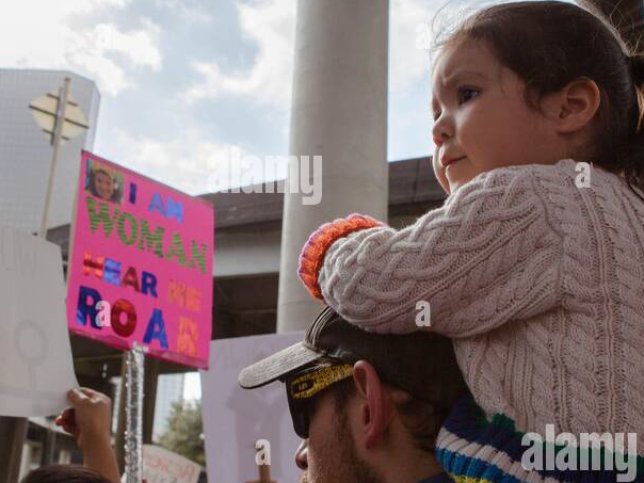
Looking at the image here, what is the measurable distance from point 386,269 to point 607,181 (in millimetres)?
389

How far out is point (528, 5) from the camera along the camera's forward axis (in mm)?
1555

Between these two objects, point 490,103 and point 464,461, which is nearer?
point 464,461

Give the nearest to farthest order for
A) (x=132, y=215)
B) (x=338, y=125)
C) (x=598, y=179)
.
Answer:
1. (x=598, y=179)
2. (x=132, y=215)
3. (x=338, y=125)

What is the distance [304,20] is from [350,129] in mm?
1235

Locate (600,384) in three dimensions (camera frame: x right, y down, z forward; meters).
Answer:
(0.37, 0.19, 1.14)

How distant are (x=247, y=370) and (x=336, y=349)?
0.75 ft

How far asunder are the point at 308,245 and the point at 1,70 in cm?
2721

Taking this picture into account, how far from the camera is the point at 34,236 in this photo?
9.12 feet

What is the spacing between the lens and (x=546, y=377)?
1.14 m

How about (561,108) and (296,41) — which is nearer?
(561,108)

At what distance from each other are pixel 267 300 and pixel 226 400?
15.5 metres

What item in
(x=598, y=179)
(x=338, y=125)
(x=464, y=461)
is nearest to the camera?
(x=464, y=461)

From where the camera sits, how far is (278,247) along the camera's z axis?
16.4m

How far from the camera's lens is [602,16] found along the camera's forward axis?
175 centimetres

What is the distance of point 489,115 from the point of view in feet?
4.89

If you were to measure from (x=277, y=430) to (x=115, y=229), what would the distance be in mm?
1471

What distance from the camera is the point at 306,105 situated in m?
7.31

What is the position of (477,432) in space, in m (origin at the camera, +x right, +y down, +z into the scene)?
(0.21, 0.26, 1.14)

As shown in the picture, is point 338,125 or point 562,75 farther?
point 338,125

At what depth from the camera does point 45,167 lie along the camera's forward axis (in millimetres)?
27303

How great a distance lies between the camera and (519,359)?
3.85 ft

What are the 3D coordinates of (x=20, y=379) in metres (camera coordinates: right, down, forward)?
(-0.93, 0.42, 2.50)
